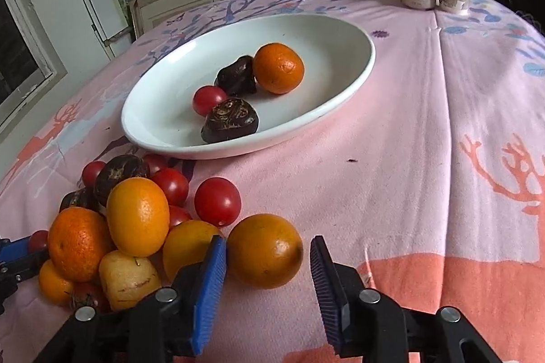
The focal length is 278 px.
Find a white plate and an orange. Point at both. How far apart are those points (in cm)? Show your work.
White plate: pixel (159, 92), depth ~ 29.8 cm
Orange: pixel (264, 249), depth ~ 11.7 cm
Gap in the image plane ~ 18.1 cm
Depth gap = 29.8 - 11.7 = 18.1 cm
Total distance = sqrt(gap in the image plane**2 + depth gap**2) = sqrt(18.1**2 + 18.1**2) = 25.6 cm
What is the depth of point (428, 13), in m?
0.34
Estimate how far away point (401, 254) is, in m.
0.13
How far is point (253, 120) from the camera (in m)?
0.20
